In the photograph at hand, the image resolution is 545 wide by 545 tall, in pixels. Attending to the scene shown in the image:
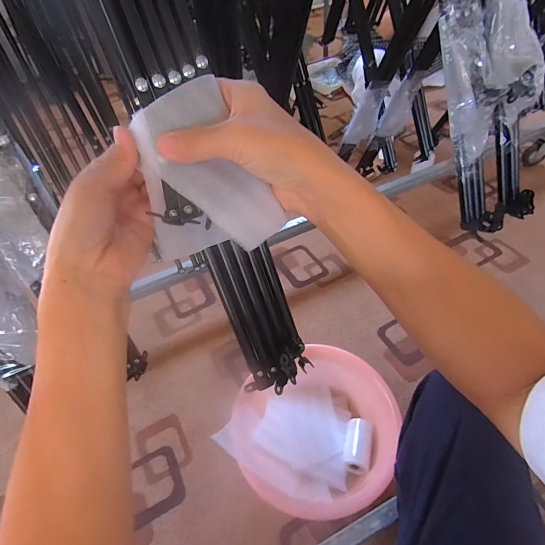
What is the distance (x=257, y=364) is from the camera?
304mm

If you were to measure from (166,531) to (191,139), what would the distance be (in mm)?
889

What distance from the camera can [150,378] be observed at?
3.316ft

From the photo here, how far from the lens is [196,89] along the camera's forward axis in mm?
234

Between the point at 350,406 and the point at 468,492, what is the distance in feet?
1.688

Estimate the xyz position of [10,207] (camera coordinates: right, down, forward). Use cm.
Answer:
(-20.7, -5.1, 28.3)

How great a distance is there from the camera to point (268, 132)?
20.8cm

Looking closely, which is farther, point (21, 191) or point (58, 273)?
point (21, 191)

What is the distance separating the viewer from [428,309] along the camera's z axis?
236mm

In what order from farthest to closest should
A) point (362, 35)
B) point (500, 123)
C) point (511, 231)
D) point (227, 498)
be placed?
1. point (511, 231)
2. point (227, 498)
3. point (362, 35)
4. point (500, 123)

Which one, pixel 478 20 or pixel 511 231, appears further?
pixel 511 231

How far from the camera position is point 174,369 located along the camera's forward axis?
1.030 metres

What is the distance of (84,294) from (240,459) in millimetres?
648

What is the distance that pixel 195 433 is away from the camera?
0.926 meters

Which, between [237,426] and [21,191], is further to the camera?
[237,426]

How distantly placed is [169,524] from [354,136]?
0.933 m

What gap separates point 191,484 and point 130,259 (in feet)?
2.633

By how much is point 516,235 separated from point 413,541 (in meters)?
1.142

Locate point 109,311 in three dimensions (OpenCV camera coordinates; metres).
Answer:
(-0.104, 0.025, 0.229)

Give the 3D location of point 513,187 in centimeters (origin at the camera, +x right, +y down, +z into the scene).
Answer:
(31.2, -11.1, 46.4)

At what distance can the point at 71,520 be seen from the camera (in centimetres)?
20.8

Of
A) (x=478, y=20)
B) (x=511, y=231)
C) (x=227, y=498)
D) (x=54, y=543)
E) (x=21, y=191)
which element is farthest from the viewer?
(x=511, y=231)

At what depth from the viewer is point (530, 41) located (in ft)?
1.260
